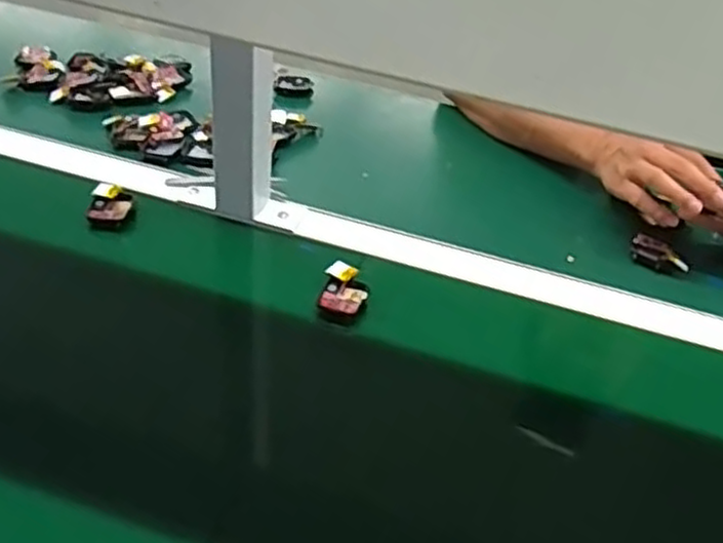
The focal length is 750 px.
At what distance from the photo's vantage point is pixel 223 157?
66.7 cm

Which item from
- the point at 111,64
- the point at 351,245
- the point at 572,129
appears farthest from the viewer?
the point at 111,64

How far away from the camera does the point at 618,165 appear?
0.72 meters

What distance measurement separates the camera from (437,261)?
2.208ft

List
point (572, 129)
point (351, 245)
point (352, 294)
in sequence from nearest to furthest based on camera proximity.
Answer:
point (352, 294), point (351, 245), point (572, 129)

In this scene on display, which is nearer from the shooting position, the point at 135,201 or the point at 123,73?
the point at 135,201

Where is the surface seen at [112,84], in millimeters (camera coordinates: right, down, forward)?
(-280, -210, 851)

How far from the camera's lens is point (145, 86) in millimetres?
858

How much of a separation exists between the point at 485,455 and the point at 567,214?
1.074ft

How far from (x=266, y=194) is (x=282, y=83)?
0.836 ft

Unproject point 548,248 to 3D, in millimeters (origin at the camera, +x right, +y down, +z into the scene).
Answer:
(178, -21, 706)

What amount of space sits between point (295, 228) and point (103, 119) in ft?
0.85

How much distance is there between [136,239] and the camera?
2.246ft

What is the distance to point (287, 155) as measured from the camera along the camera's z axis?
0.80 meters

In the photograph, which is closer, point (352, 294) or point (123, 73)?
point (352, 294)

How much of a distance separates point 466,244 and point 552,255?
0.08 meters

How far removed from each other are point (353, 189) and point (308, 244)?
4.09 inches

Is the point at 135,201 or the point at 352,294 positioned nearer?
the point at 352,294

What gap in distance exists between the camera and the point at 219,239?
70.6 centimetres

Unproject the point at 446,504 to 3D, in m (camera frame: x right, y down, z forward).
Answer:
(0.104, 0.281, 0.921)

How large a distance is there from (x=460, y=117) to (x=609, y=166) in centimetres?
23.2

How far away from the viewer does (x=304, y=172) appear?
2.533 feet

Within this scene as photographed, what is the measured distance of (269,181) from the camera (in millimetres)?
709
